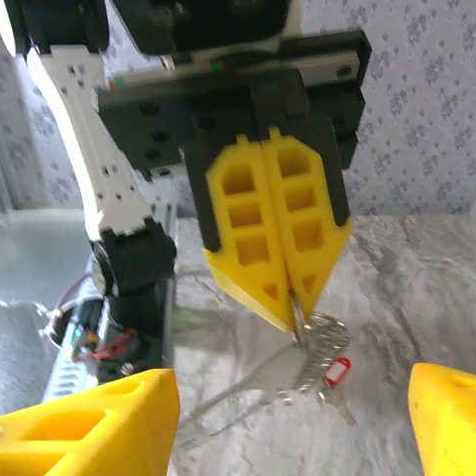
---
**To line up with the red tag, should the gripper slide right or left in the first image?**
Right.

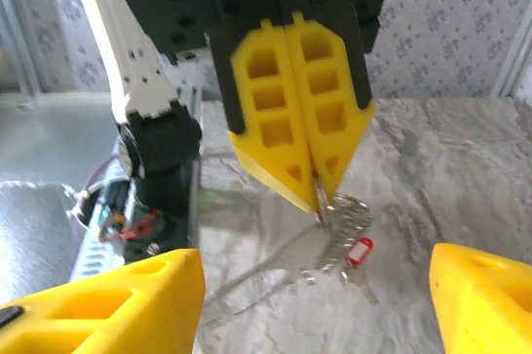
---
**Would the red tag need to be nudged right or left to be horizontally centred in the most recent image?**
Left.

